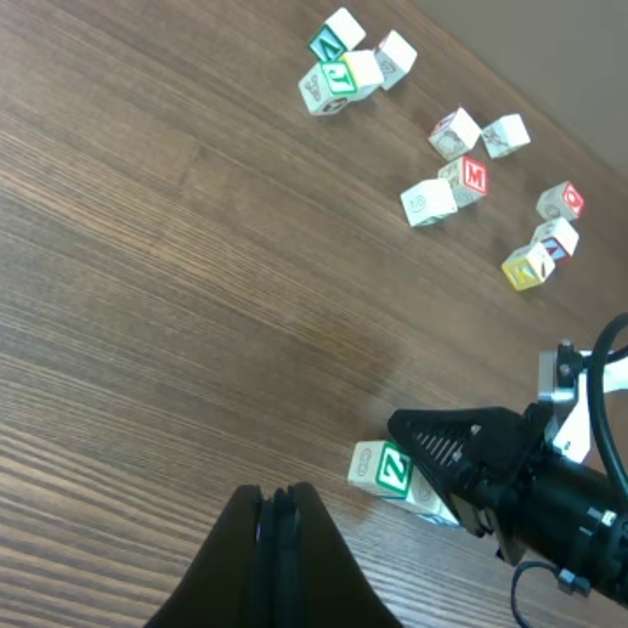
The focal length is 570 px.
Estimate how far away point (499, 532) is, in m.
0.31
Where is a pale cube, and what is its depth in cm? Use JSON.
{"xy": [454, 138], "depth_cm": 50.2}
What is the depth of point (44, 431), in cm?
30.3
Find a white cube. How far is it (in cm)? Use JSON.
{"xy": [426, 199], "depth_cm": 45.9}
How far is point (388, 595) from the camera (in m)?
0.38
